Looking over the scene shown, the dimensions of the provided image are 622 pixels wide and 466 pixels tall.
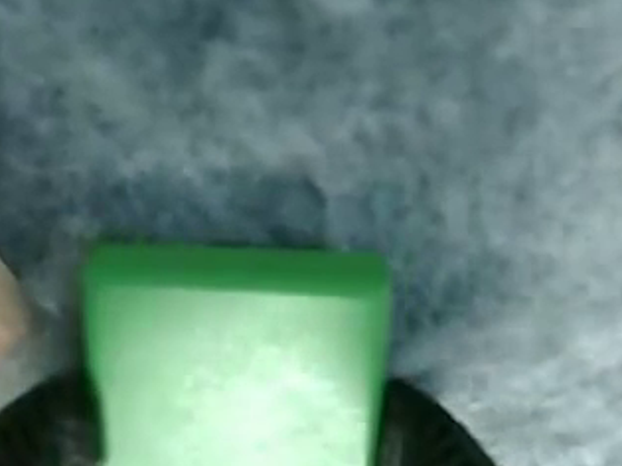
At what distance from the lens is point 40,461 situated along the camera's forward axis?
9.7cm

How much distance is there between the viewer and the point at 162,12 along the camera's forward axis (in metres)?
0.096

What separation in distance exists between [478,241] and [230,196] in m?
0.031

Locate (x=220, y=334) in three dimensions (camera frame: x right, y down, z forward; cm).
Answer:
(-1.0, 1.2, 10.1)

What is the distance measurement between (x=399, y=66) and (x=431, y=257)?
0.97 inches

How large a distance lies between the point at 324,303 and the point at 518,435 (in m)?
0.041

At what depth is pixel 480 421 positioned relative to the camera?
123 millimetres

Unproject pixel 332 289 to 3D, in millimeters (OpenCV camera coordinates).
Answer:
(2, 6, 100)

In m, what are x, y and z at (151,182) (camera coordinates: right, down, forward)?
(-0.019, -0.006, 0.105)

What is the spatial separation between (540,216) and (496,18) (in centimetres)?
2.5

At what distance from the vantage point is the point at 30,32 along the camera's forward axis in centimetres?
9.6

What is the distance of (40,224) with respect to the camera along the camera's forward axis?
0.106 metres

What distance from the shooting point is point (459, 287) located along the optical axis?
0.113m

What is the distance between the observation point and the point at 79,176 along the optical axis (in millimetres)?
104

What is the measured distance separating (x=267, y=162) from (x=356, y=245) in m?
0.015

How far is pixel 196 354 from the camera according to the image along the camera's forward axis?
4.03 inches

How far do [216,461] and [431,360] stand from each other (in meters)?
0.031

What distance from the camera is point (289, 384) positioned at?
0.104 m
